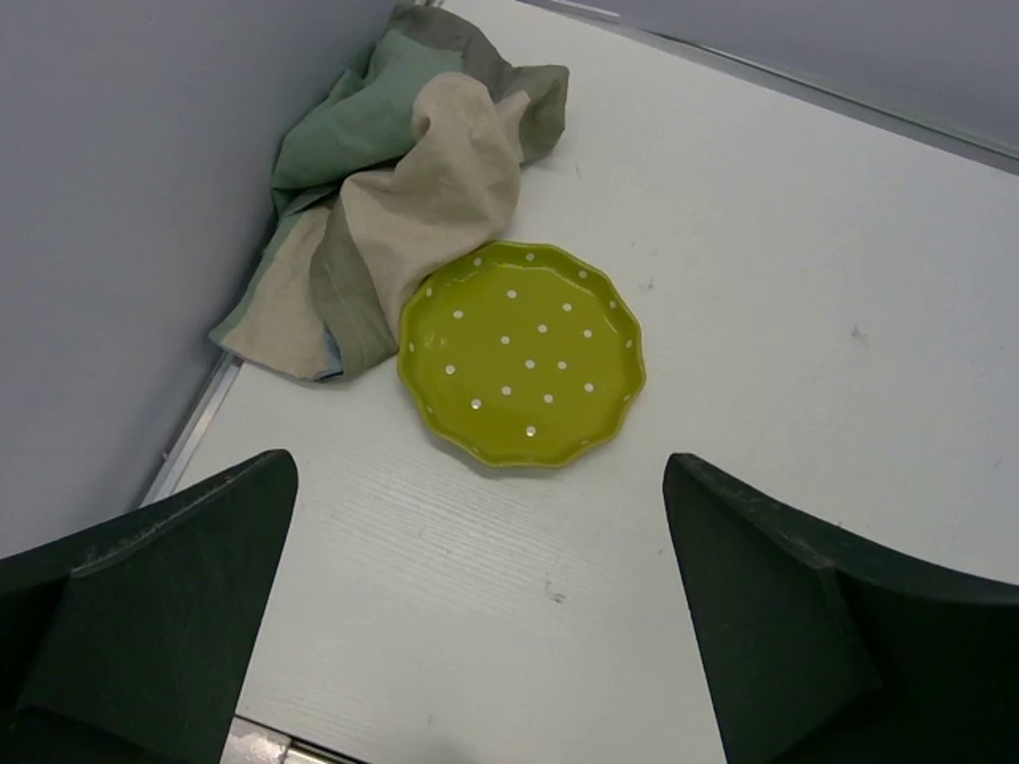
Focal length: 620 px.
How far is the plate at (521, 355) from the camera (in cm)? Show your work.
Real size ≈ 18.9 cm
Edge pixels: (419, 411), (623, 302)
Size in the image = √((623 − 419)² + (411 − 302)²) = 231 px
Depth = focal length × real size ÷ size in the image = 620 × 18.9 ÷ 231 = 50.7 cm
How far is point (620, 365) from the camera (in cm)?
50.2
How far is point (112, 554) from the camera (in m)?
0.083
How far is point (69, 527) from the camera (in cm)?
40.9
